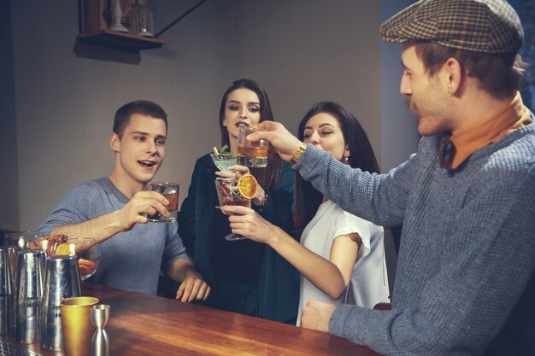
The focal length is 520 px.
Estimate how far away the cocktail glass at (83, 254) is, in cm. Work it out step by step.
Edge pixels: (53, 255), (99, 255)
Real size ≈ 13.6 cm
Size in the image = 99 - 53 = 46 px
Distance from the camera = focal length × real size / size in the image = 520 × 13.6 / 46 = 153.7 cm
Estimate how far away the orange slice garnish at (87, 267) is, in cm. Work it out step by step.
Edge pixels: (78, 266), (96, 266)
Real size ≈ 5.5 cm
Size in the image = 96 - 78 = 18 px
Distance from the camera = focal length × real size / size in the image = 520 × 5.5 / 18 = 158.9 cm
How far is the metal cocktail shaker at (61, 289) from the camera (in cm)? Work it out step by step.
Edge pixels: (65, 255), (56, 351)
Real size ≈ 22.2 cm
Size in the image = √((65 - 56)² + (351 - 255)²) = 96 px
Distance from the camera = focal length × real size / size in the image = 520 × 22.2 / 96 = 120.2 cm
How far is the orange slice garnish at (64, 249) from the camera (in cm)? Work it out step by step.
Edge pixels: (54, 251), (75, 250)
Real size ≈ 5.8 cm
Size in the image = √((75 - 54)² + (251 - 250)²) = 21 px
Distance from the camera = focal length × real size / size in the image = 520 × 5.8 / 21 = 143.6 cm
